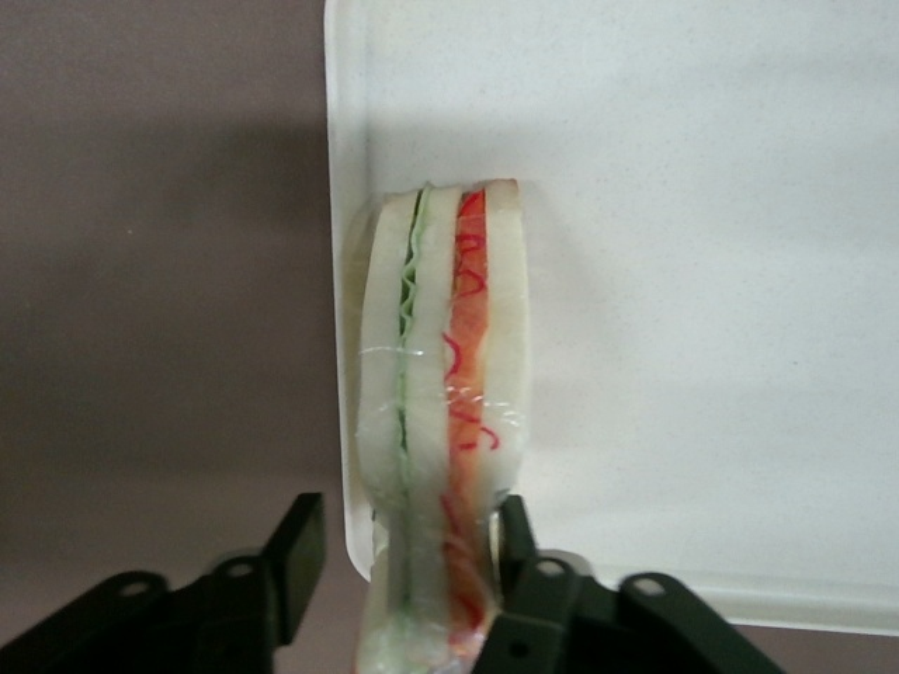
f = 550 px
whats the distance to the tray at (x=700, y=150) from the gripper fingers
About 15.2 cm straight-line.
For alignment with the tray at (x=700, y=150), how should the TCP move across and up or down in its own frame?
Shift 9.5 cm right and 11.3 cm up.
